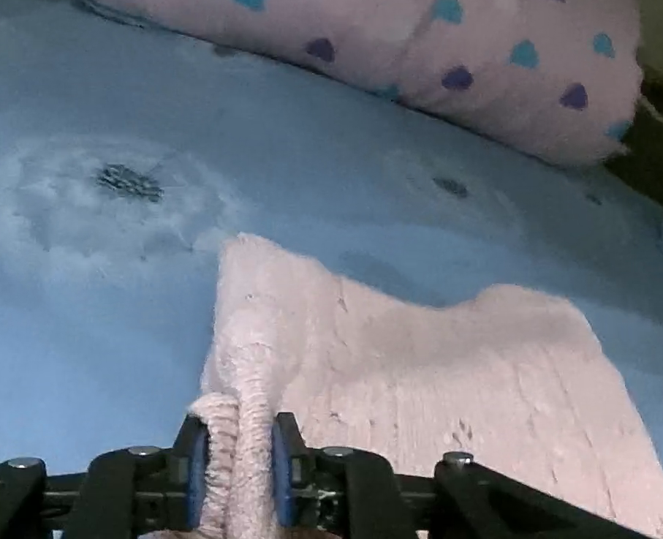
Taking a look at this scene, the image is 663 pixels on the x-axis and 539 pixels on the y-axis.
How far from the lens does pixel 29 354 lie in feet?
0.694

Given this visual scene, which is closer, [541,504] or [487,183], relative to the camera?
[541,504]

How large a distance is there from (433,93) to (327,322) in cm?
58.9

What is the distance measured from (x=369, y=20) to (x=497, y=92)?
0.203 meters

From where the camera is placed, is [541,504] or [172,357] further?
[172,357]

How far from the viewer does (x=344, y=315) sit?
0.781ft

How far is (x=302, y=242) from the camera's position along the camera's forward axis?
1.181ft

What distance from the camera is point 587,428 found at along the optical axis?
0.705ft

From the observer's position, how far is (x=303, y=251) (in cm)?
35.2

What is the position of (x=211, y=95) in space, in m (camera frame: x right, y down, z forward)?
(-0.121, -0.184, 0.543)

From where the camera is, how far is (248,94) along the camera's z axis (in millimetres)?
578

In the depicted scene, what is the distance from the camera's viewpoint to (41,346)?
0.218 m

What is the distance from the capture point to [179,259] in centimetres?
30.2

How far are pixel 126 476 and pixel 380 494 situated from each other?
0.046 m

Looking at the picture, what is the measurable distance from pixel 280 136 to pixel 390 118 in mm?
237

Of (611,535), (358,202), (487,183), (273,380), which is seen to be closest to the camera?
(611,535)

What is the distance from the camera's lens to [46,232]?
0.913ft

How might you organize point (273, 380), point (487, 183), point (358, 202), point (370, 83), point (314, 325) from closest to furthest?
point (273, 380), point (314, 325), point (358, 202), point (487, 183), point (370, 83)

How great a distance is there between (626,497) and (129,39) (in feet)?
2.259

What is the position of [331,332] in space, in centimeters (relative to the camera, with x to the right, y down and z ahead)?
(0.0, 2.6, 22.5)

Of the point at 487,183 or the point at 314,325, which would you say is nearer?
the point at 314,325

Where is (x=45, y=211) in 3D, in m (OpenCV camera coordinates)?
(-0.168, -0.037, 0.293)

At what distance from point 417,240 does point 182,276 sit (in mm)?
202
